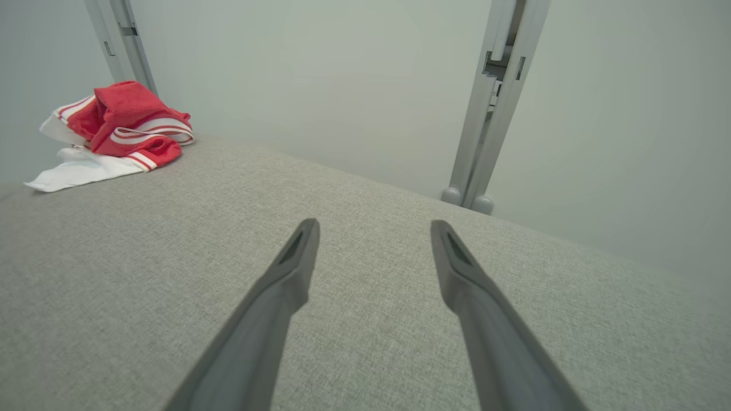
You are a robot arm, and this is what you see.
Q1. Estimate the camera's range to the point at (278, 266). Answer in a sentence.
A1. The camera sees the point at (278, 266) at a depth of 0.083 meters.

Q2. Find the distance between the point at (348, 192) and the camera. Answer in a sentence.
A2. The distance from the camera to the point at (348, 192) is 0.324 meters.

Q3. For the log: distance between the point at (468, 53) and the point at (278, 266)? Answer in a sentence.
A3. The distance of the point at (468, 53) from the point at (278, 266) is about 0.522 meters.

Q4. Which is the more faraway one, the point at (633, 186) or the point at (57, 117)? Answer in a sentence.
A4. Of the point at (633, 186) and the point at (57, 117), the one with the larger depth is the point at (633, 186).

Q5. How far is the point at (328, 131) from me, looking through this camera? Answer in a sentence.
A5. Seen from the camera, the point at (328, 131) lies at a depth of 0.683 meters.

